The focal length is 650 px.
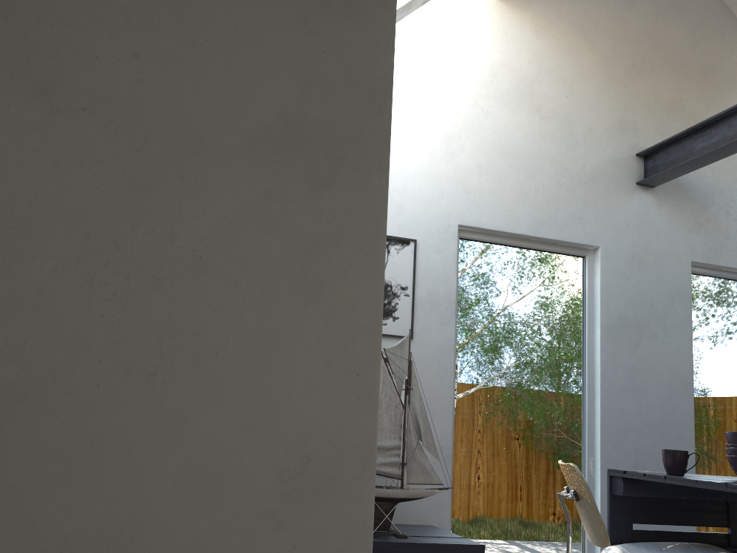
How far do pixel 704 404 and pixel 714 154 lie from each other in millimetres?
1588

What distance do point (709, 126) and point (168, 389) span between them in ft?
12.3

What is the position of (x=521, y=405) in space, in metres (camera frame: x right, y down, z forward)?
(0.91, 0.78, 3.99)

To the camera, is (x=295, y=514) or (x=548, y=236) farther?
(x=548, y=236)

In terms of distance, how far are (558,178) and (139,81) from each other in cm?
320

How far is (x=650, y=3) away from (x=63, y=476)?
16.1 ft

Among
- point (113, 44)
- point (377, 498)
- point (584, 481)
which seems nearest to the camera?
point (113, 44)

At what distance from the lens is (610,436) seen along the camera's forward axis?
4.06m

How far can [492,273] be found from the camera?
4.10m

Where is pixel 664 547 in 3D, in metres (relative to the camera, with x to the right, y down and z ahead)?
(1.27, 1.18, 2.91)

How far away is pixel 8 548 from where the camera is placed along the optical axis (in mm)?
1289

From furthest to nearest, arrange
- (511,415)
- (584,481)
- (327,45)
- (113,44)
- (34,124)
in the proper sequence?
(511,415) → (584,481) → (327,45) → (113,44) → (34,124)

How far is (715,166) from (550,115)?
1279mm

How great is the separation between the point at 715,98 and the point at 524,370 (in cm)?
242

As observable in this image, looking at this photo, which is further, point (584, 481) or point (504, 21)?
point (504, 21)

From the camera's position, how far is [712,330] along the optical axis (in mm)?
4592

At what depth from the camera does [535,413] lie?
13.2 ft

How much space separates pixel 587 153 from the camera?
4.41 meters

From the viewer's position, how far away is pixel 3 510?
4.26 feet

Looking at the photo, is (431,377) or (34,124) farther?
(431,377)

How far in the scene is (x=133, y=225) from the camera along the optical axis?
5.02 ft

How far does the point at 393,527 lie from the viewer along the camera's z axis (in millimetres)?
3237

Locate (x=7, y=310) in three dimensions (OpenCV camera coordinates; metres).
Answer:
(-0.82, 0.07, 1.39)
